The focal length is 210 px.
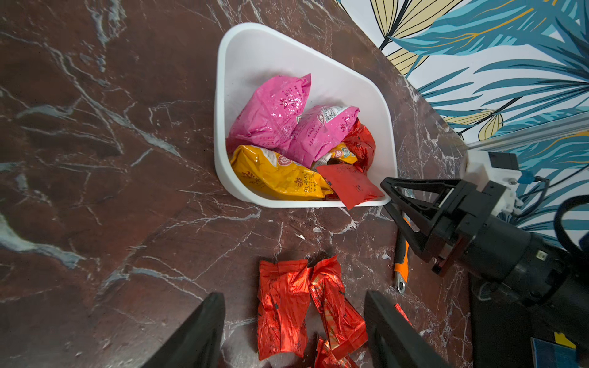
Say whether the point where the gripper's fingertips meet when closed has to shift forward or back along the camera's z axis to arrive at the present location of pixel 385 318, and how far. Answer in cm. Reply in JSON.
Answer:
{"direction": "back", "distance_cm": 2.1}

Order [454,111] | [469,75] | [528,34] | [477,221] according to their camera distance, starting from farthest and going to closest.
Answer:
[454,111] > [469,75] > [528,34] > [477,221]

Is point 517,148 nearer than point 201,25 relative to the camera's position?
No

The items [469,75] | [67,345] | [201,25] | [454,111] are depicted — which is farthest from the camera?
[454,111]

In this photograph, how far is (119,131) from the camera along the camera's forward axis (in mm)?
177

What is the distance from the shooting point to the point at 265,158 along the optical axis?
0.603ft

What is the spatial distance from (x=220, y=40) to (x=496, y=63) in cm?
60.8

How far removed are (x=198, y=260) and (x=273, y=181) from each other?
10.1 cm

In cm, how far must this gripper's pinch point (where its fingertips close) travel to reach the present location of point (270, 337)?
13.4

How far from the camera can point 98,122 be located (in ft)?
0.556

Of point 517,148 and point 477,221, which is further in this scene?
point 517,148

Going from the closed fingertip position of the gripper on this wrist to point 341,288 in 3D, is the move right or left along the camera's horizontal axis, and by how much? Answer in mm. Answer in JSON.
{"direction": "right", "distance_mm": 60}

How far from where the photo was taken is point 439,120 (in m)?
0.580

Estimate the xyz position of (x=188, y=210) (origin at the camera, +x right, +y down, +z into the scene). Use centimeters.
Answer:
(-10.0, 2.5, 19.6)

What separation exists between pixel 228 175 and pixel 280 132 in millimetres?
78

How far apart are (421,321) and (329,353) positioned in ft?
0.802

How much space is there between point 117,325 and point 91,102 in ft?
0.552

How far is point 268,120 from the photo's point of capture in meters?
0.201

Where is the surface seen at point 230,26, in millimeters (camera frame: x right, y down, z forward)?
(-77, -180, 253)

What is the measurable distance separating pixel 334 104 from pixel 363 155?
0.080 m

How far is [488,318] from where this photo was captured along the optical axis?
0.468m

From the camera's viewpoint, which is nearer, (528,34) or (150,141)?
(150,141)

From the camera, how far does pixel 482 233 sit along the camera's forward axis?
190mm

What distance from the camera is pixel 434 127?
55.3 centimetres

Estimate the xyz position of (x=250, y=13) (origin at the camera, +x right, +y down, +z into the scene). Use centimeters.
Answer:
(-5.7, -21.0, 27.2)

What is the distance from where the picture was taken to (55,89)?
0.158 m

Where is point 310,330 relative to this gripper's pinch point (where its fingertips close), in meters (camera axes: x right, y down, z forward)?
(0.021, 0.117, 0.156)
